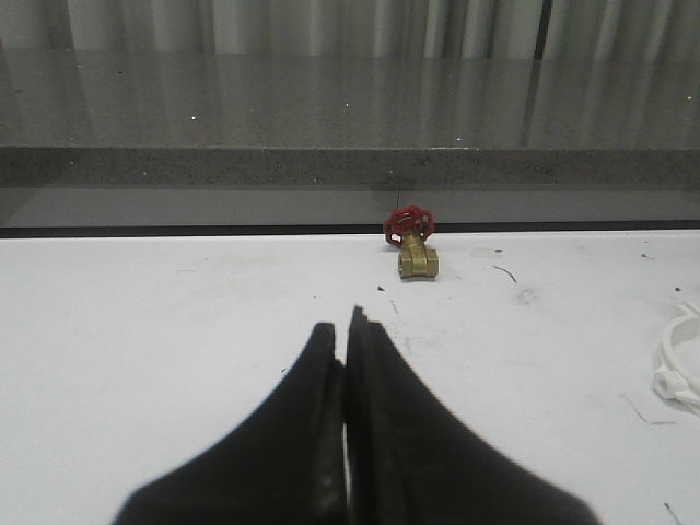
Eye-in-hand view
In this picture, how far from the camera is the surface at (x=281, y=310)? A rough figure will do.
0.45 m.
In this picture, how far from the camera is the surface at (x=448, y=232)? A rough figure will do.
0.59 m.
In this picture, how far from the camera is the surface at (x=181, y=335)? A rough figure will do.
0.41 m.
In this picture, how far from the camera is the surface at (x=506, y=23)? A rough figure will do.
1.14 m.
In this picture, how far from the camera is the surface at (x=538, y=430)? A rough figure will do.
0.34 m.
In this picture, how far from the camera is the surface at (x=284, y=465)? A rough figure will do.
0.07 m.
